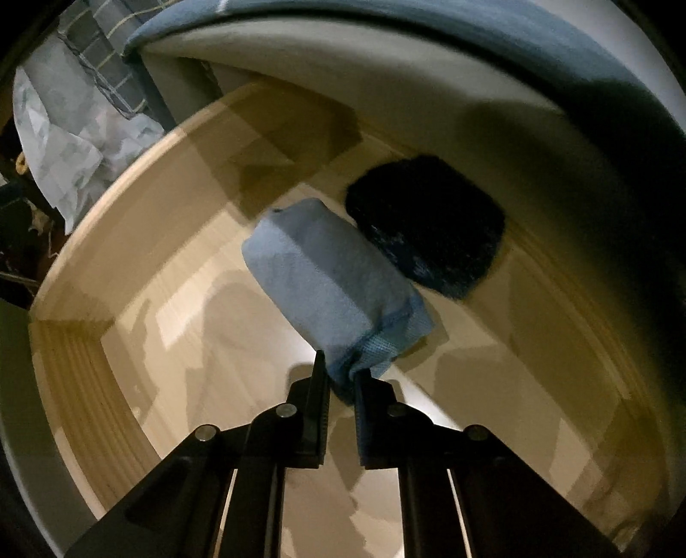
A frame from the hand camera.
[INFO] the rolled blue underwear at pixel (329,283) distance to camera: 103 millimetres
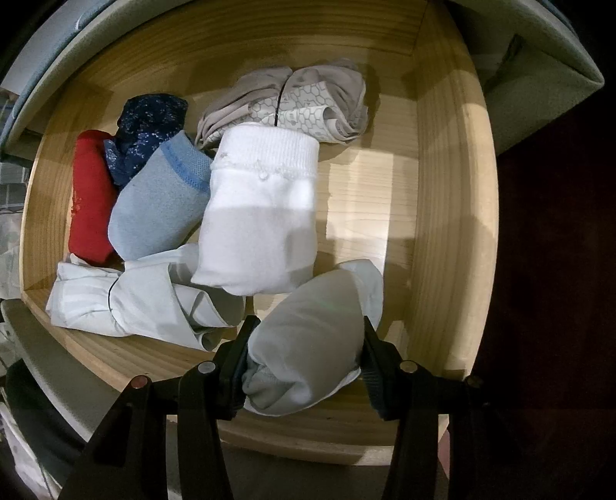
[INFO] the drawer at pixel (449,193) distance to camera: 98 millimetres
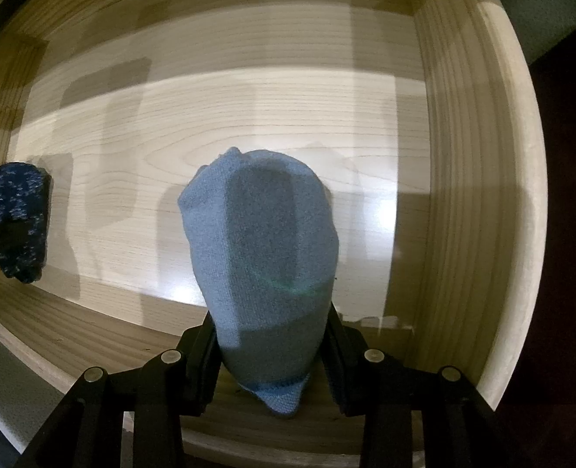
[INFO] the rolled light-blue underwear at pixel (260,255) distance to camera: 76 millimetres
